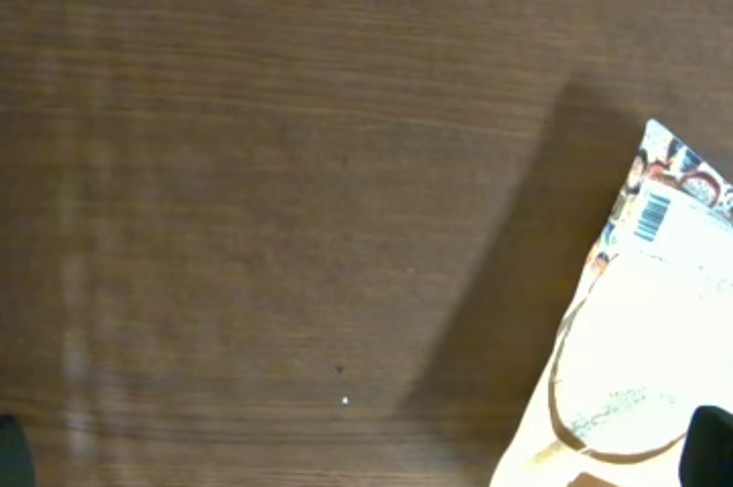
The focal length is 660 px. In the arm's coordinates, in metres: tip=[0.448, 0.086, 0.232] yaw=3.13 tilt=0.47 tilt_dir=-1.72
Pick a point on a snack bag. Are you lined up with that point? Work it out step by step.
Snack bag: at (709, 301)
Spot straight below the gripper: (327, 283)
Offset right in the image ≈ 0.185 m
Offset up in the image ≈ -0.005 m
Image right, in the arm's axes = (cos(yaw), sin(yaw)) = (cos(3.13), sin(3.13)) = (-1.000, 0.012)
Image up, in the arm's axes = (-sin(yaw), cos(yaw)) = (-0.012, -1.000)
Move = offset right × image right + offset up × image up = 0.185 × (-1.000, 0.012) + (-0.005) × (-0.012, -1.000) = (-0.185, 0.007) m
Target = tip + move = (0.448, 0.086) + (-0.185, 0.007) = (0.263, 0.093) m
Length of the move = √((-0.185)² + 0.007²) = 0.185 m
Lined up (within 0.02 m)? 0.185 ≥ 0.02, so no
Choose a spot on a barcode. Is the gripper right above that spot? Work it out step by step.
Barcode: at (654, 210)
Spot straight below the gripper: (327, 283)
Offset right in the image ≈ 0.159 m
Offset up in the image ≈ 0.040 m
Image right, in the arm's axes = (cos(yaw), sin(yaw)) = (cos(3.13), sin(3.13)) = (-1.000, 0.012)
Image up, in the arm's axes = (-sin(yaw), cos(yaw)) = (-0.012, -1.000)
Move = offset right × image right + offset up × image up = 0.159 × (-1.000, 0.012) + 0.040 × (-0.012, -1.000) = (-0.159, -0.038) m
Target = tip + move = (0.448, 0.086) + (-0.159, -0.038) = (0.289, 0.048) m
Length of the move = √((-0.159)² + (-0.038)²) = 0.163 m
Lined up (within 0.02 m)? 0.163 ≥ 0.02, so no
